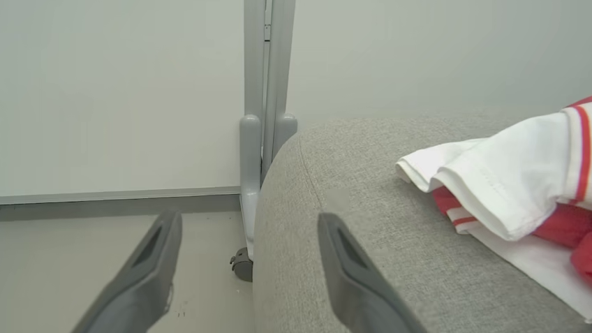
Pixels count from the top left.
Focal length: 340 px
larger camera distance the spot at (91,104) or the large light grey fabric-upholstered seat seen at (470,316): the spot at (91,104)
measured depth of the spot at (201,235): 67.4 cm
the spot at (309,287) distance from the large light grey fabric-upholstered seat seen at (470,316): 9.2 cm
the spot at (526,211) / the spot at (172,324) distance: 49.0 cm
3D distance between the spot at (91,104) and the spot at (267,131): 32.2 cm
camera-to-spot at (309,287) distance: 22.7 cm
